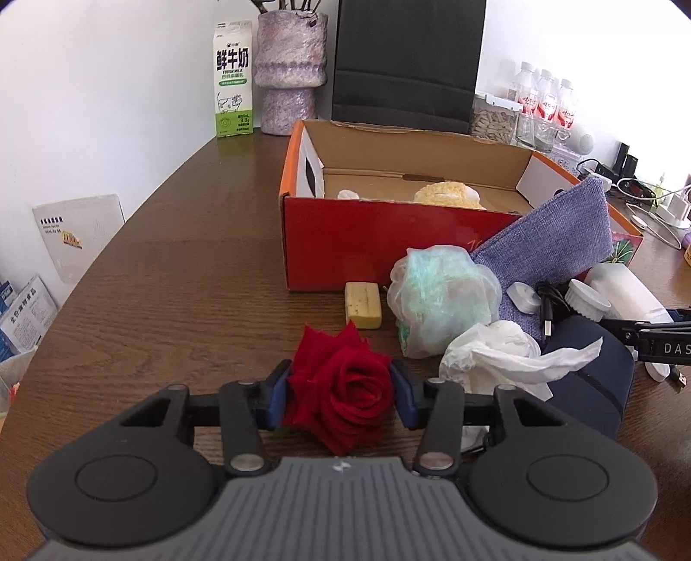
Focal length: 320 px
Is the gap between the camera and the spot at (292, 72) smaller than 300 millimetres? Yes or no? No
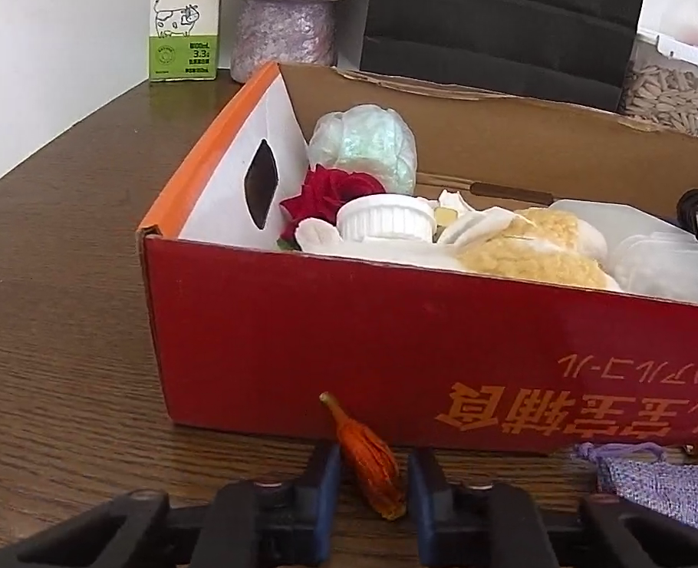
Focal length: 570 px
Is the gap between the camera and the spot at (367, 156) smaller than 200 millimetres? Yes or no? No
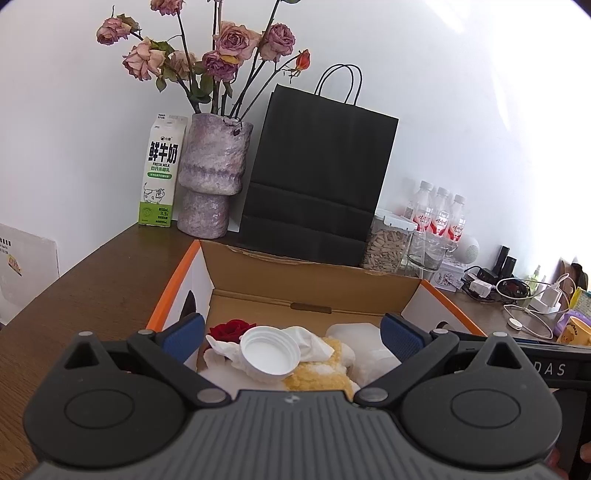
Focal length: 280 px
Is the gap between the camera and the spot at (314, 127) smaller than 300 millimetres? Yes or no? No
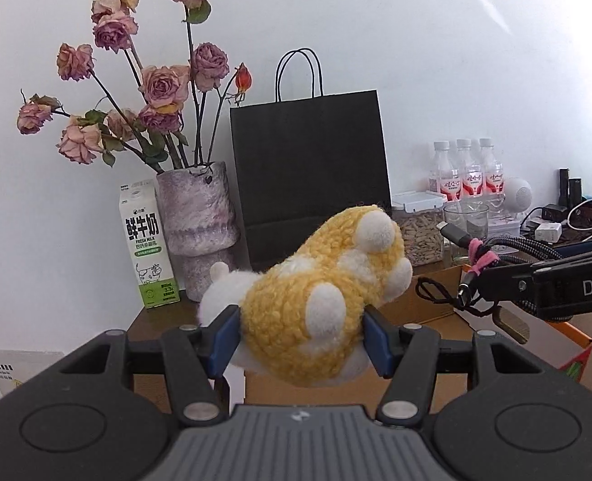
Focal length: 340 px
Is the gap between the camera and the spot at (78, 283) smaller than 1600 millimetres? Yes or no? Yes
